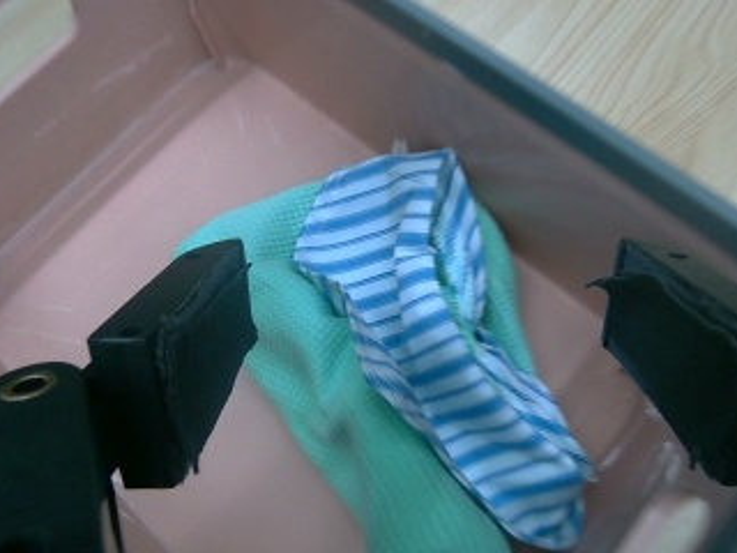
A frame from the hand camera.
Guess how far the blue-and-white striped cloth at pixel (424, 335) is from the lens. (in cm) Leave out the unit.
15.2
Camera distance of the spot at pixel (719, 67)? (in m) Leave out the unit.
0.215
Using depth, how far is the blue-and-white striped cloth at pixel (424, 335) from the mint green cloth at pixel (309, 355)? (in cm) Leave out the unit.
4.6
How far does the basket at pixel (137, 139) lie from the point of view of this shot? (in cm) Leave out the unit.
23.4
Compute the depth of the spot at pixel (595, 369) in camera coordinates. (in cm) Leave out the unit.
18.7
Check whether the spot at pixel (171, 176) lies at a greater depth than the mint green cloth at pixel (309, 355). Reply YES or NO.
YES
